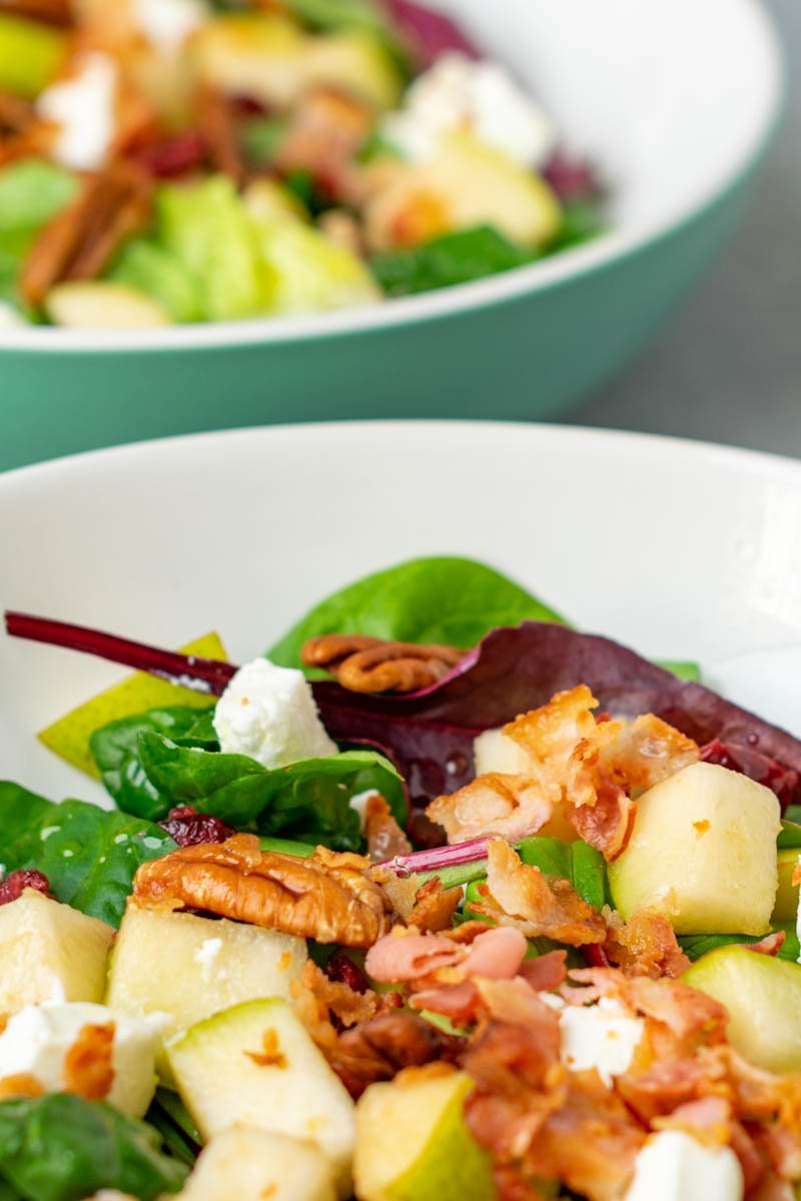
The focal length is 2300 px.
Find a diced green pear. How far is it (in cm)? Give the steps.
Location: (197, 967)
Opposite edges: (110, 972), (305, 960)
Span in the image = sqrt((305 - 110)**2 + (972 - 960)**2) = 195 px
Physical span ~ 2.4 cm
Depth = focal length * physical span / span in the image = 2300 * 2.4 / 195 = 28.3 cm
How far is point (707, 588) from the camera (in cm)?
34.9
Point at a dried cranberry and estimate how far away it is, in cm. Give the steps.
Location: (194, 827)
Opposite edges: (160, 822), (235, 833)
Span in the image = sqrt((235 - 160)**2 + (833 - 822)**2) = 76 px
Physical span ~ 1.0 cm
Depth = focal length * physical span / span in the image = 2300 * 1.0 / 76 = 30.3 cm
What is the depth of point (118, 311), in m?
0.43
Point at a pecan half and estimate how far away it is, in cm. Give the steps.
Location: (270, 890)
Opposite edges: (138, 871), (388, 907)
Span in the image = sqrt((388 - 138)**2 + (907 - 871)**2) = 253 px
Physical span ~ 3.1 cm
Depth = focal length * physical span / span in the image = 2300 * 3.1 / 253 = 28.2 cm
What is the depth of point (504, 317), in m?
0.40
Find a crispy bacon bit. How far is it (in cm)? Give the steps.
Location: (570, 776)
Opposite edges: (433, 819), (690, 740)
Span in the image = sqrt((690 - 433)**2 + (819 - 740)**2) = 269 px
Physical span ~ 3.6 cm
Depth = focal length * physical span / span in the image = 2300 * 3.6 / 269 = 30.8 cm
